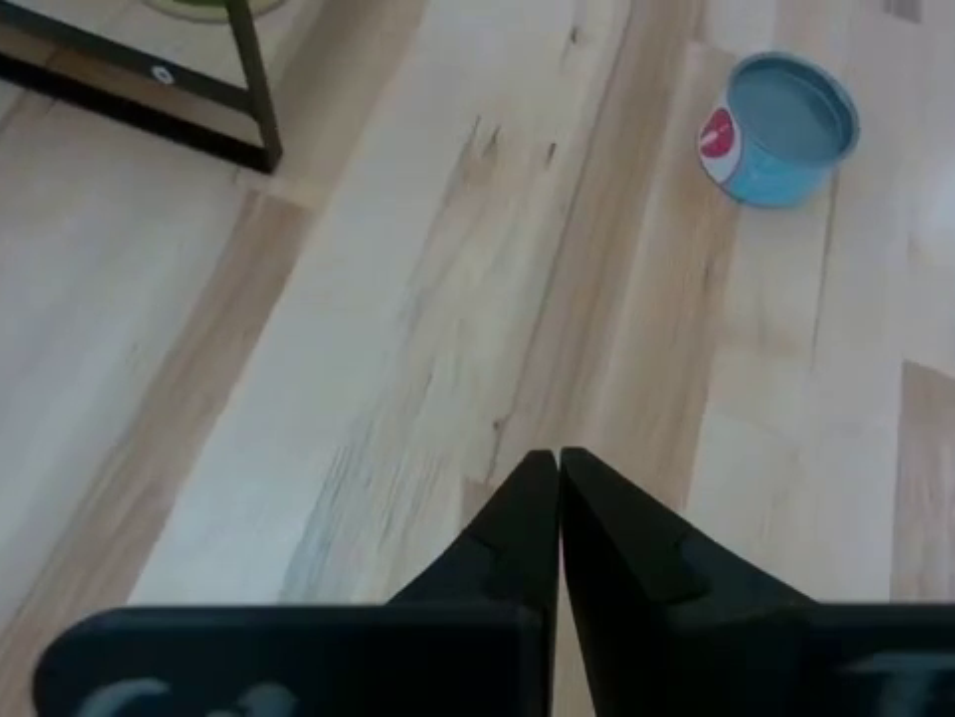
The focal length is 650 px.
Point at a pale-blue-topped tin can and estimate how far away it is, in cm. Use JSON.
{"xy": [776, 138], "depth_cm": 28.9}
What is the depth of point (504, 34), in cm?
31.9
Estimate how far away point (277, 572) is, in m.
0.215
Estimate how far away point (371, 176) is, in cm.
27.7
